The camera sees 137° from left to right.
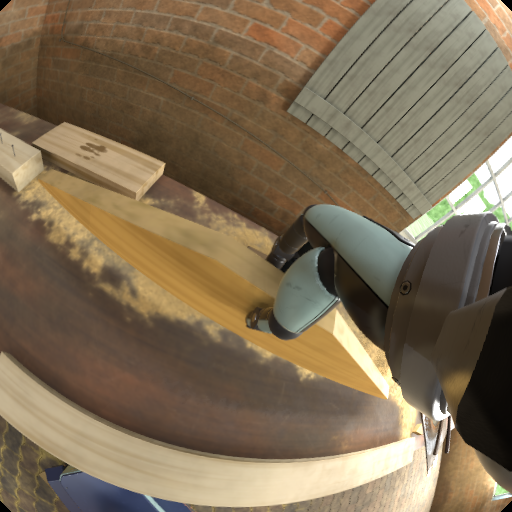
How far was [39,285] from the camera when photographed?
17.4cm

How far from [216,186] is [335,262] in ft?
3.816

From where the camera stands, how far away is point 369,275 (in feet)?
0.203

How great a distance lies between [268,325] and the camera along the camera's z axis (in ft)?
0.408

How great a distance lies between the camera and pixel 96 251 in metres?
0.242

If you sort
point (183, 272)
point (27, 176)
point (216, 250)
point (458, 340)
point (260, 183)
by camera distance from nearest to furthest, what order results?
point (458, 340), point (216, 250), point (183, 272), point (27, 176), point (260, 183)

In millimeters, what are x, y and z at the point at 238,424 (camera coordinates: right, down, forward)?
(-23, 220, 217)

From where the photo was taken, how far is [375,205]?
100.6cm

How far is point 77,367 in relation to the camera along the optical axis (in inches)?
6.35

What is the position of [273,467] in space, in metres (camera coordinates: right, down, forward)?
(0.023, 0.275, 0.179)

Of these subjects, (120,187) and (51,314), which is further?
(120,187)

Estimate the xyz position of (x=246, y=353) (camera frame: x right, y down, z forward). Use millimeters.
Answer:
(-13, 137, 279)

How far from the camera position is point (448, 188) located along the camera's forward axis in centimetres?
75.8

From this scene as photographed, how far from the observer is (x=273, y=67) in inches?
24.43

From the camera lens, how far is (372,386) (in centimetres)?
23.3

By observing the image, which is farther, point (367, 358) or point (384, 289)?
point (367, 358)

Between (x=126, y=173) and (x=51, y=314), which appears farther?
(x=126, y=173)

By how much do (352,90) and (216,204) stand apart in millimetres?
750

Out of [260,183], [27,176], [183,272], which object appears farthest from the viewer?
[260,183]

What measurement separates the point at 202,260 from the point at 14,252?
0.309 metres

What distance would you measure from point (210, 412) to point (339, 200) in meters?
1.088

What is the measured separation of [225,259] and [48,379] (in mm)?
260

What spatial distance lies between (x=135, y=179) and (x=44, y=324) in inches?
10.25
